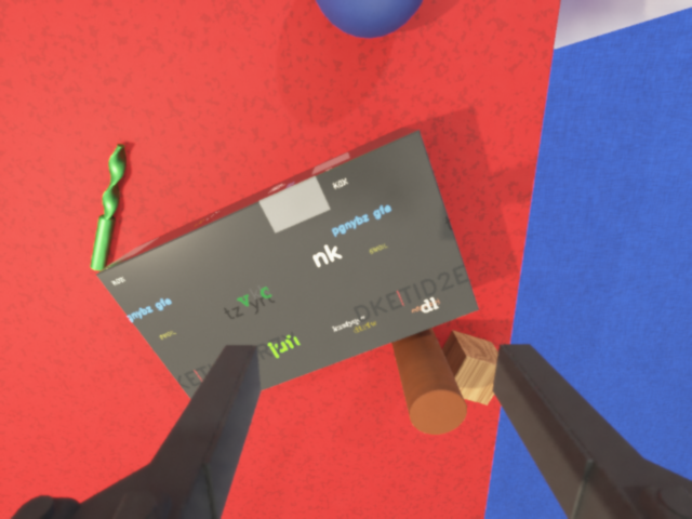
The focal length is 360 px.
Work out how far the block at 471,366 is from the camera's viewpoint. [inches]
Around 9.6in.
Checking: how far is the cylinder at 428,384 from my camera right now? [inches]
Around 8.0in.
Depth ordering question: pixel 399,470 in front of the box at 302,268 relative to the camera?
No.
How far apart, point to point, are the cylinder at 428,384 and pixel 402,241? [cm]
Around 8.2cm.
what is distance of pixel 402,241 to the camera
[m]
Around 0.192m.
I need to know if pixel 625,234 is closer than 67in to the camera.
Yes.
